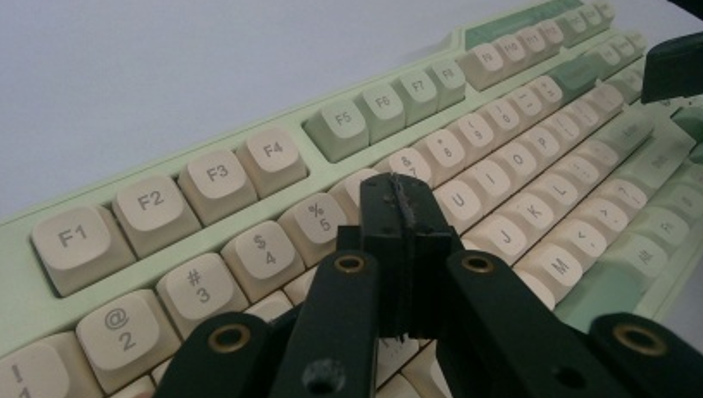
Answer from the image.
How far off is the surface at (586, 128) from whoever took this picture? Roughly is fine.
17 cm.

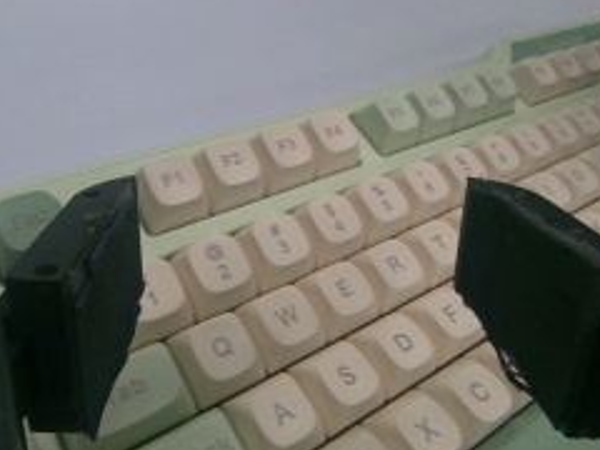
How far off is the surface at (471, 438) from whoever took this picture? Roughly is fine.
13 cm.

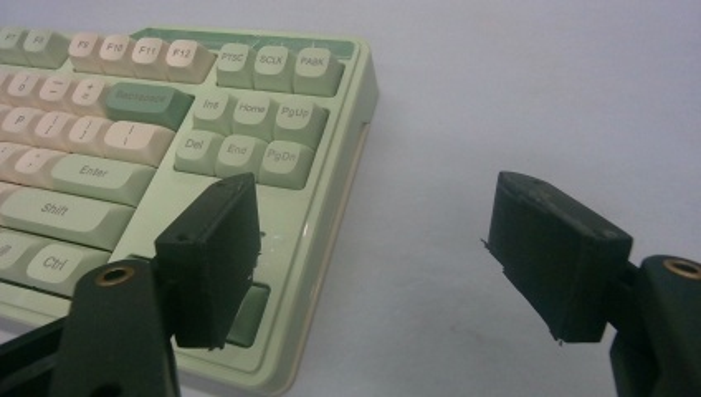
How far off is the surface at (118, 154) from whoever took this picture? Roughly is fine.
15 cm.

